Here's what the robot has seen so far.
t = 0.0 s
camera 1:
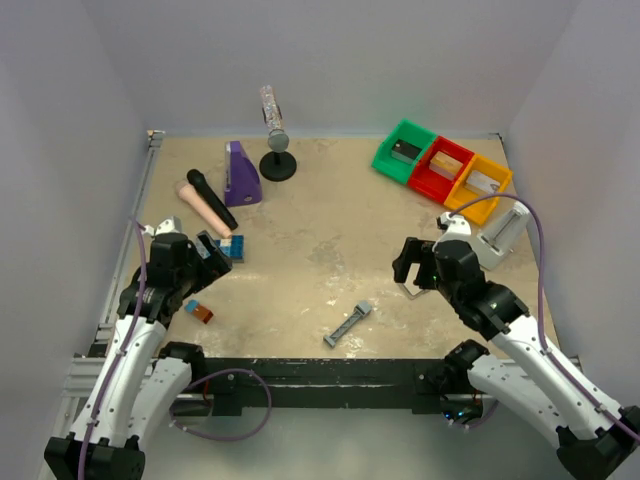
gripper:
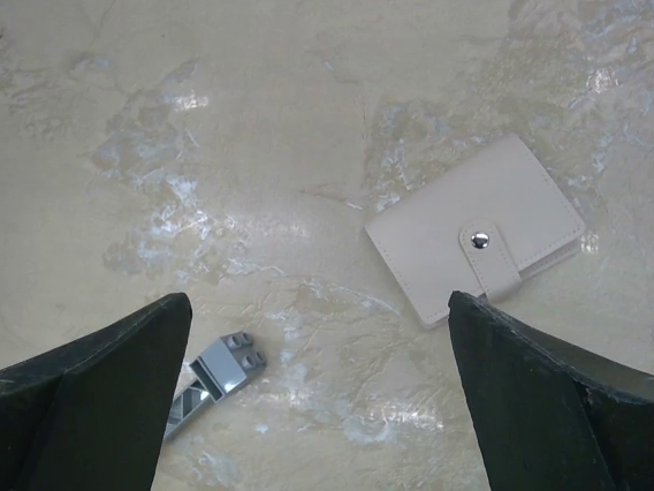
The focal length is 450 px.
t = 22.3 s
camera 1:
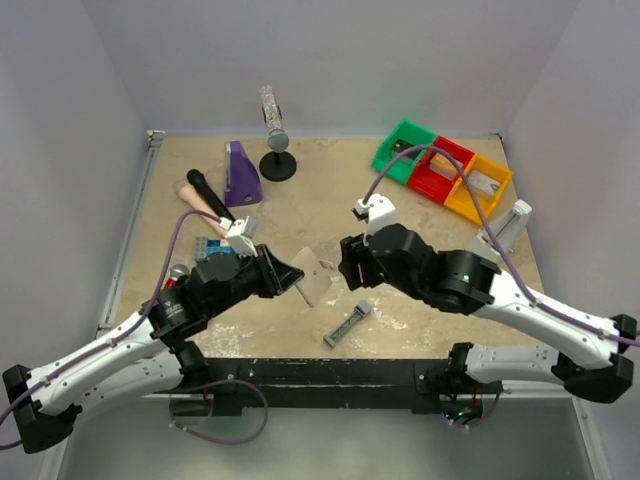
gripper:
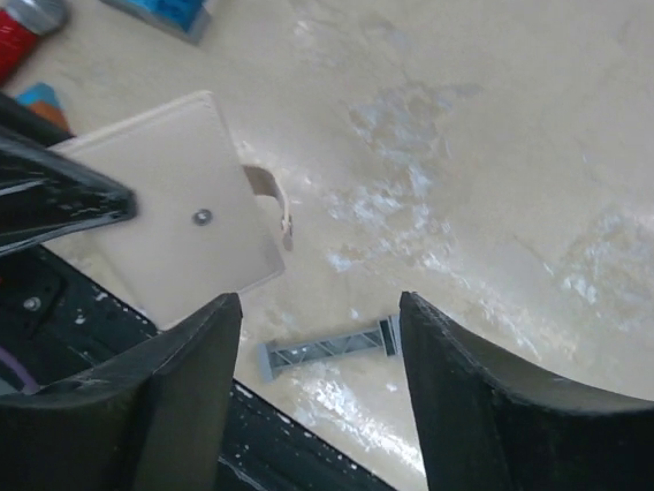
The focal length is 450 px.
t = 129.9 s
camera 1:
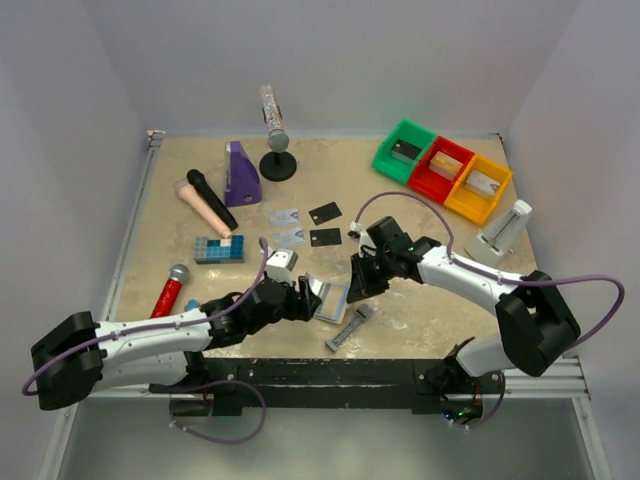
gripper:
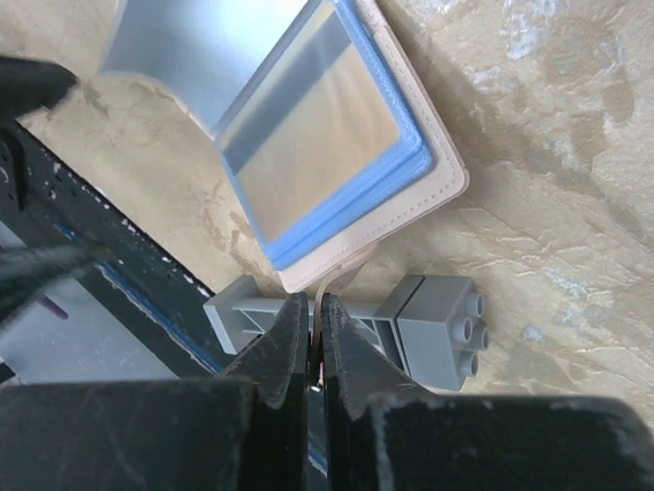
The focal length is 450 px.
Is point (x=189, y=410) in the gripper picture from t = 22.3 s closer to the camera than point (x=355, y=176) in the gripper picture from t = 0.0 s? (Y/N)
Y
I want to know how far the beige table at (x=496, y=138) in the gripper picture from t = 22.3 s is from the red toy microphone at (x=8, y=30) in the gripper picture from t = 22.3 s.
47.3 cm
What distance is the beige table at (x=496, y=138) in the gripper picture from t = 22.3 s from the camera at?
39.5 cm
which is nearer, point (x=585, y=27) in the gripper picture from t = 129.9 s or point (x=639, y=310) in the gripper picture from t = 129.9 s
Point (x=585, y=27) in the gripper picture from t = 129.9 s
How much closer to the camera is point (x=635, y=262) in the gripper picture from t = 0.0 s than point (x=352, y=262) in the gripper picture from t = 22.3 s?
14.6 cm
